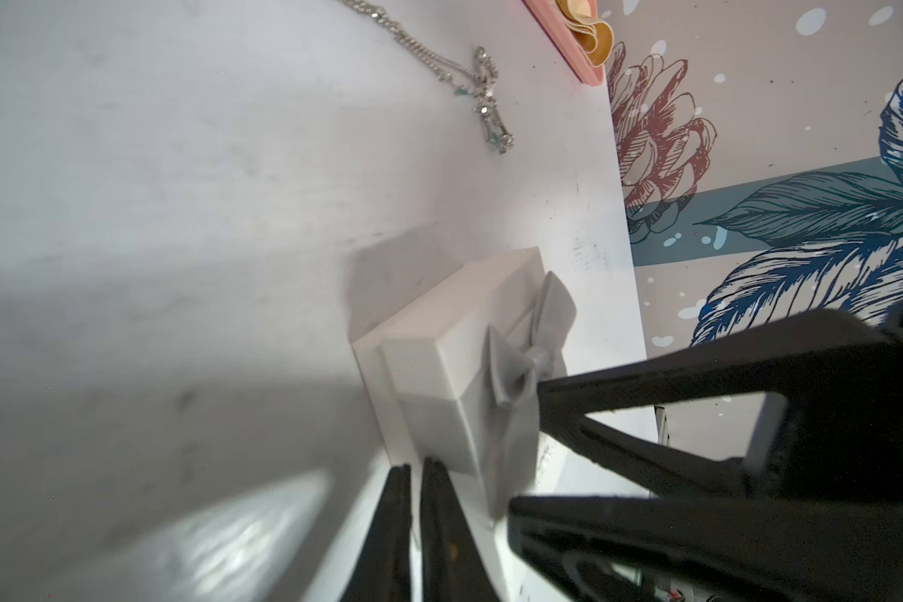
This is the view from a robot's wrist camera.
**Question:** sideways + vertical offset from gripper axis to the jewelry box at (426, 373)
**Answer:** 0.002 m right and 0.029 m up, then it's aligned.

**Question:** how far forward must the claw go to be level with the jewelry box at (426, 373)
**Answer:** 0.005 m from the fingertips.

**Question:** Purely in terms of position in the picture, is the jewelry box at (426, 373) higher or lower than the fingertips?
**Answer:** The jewelry box at (426, 373) is higher in the picture.

